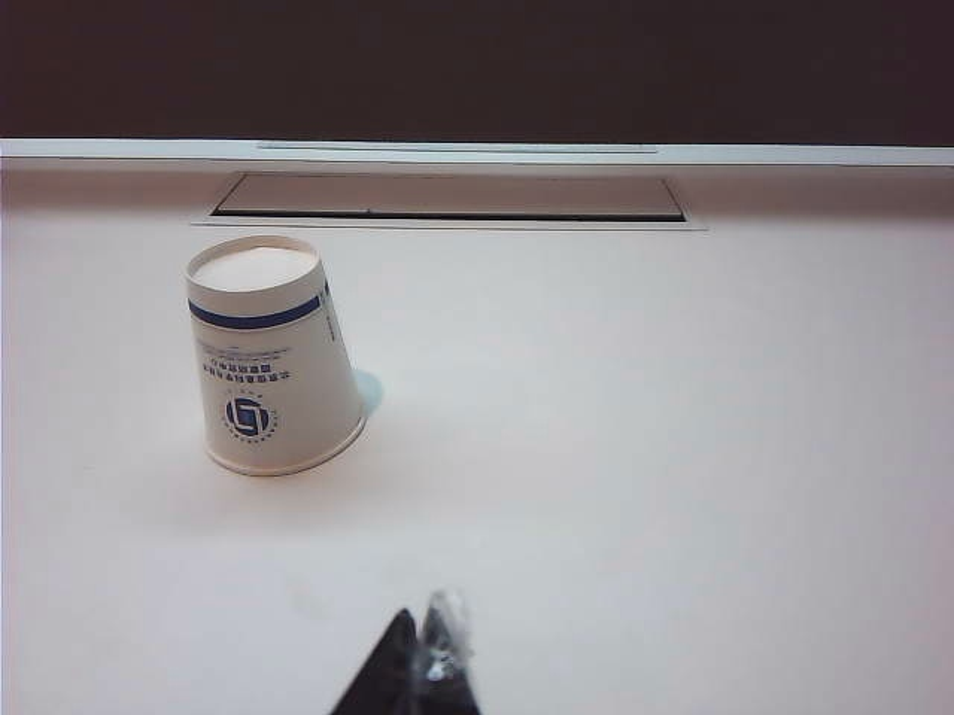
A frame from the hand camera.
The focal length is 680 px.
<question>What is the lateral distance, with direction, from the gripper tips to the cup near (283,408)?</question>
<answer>3.2 in to the left</answer>
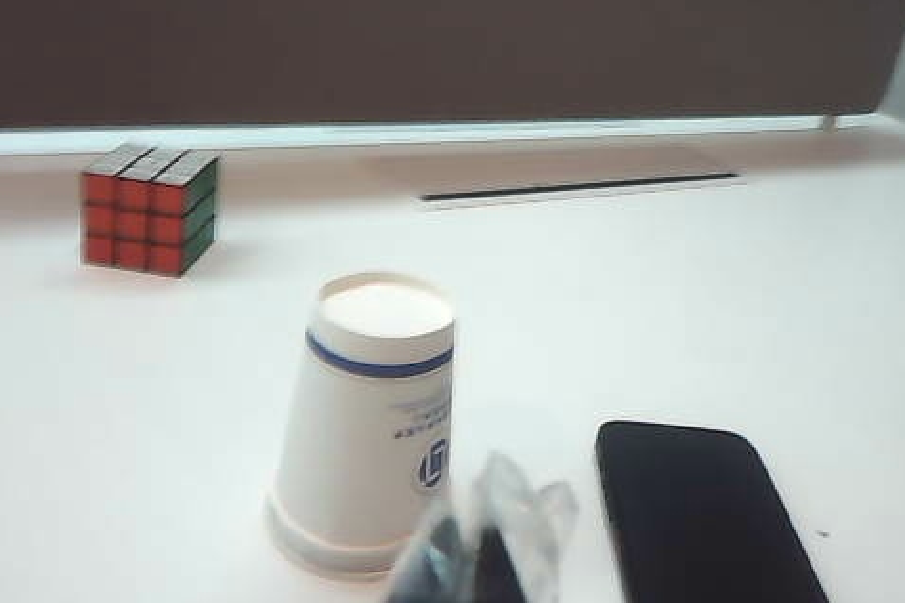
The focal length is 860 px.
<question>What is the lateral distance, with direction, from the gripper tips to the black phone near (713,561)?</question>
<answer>2.9 in to the right</answer>
